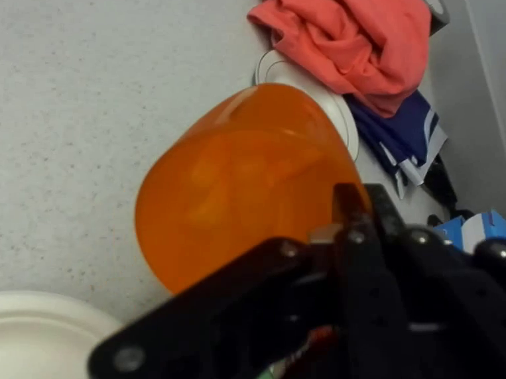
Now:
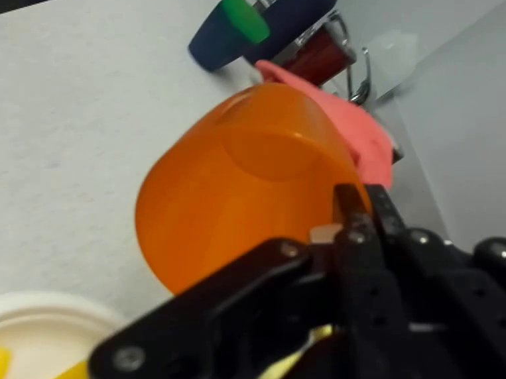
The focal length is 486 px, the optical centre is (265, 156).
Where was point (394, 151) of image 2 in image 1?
[436, 18]
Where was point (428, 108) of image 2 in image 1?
out of view
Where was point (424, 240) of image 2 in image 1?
on the gripper
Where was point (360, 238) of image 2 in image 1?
on the gripper
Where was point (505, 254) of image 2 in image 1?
on the gripper
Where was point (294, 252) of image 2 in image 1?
on the gripper
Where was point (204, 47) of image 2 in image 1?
out of view
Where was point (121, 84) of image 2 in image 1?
out of view
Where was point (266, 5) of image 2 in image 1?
out of view
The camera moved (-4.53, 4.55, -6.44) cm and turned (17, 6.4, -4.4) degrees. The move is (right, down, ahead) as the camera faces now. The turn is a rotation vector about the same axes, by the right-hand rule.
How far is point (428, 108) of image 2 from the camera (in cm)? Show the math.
In image 1: out of view, so can't triangulate
Depth by eye ≈ 136.8 cm
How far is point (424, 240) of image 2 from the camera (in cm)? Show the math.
In image 1: it moves with the camera, so can't triangulate
Depth by eye ≈ 12.6 cm
